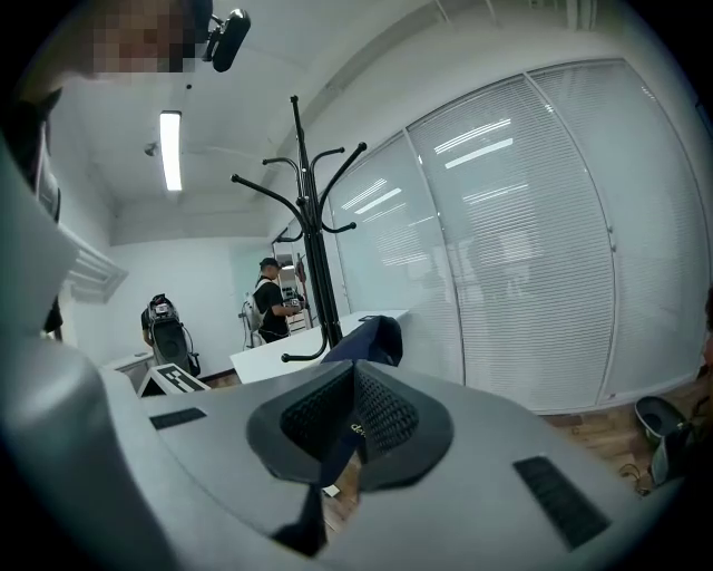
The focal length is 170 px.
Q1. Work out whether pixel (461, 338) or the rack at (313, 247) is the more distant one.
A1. pixel (461, 338)

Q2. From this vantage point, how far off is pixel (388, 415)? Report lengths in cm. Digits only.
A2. 6.9

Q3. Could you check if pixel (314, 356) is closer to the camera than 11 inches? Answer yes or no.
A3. No.

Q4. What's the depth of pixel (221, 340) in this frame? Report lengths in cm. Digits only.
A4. 252.5

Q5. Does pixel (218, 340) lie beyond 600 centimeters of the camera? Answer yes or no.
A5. No.

